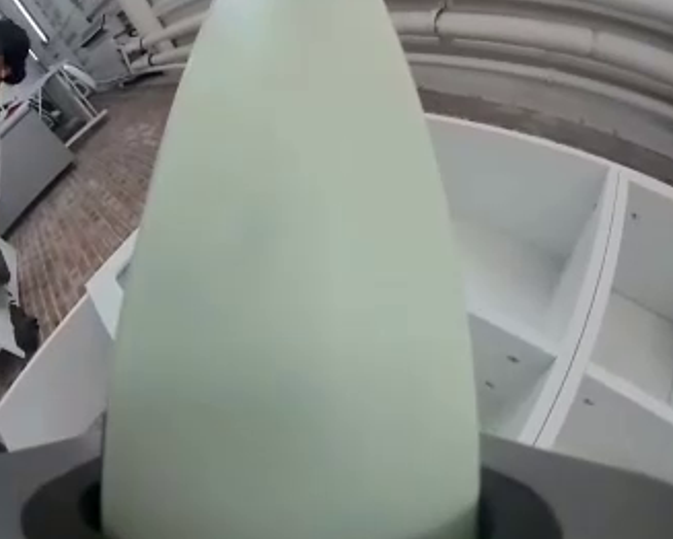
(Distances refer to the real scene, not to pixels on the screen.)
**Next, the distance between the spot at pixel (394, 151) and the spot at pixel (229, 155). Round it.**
0.04 m

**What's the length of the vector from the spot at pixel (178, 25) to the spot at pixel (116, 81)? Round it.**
1.78 m

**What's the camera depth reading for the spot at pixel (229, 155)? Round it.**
0.06 m

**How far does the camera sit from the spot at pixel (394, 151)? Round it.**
0.07 m

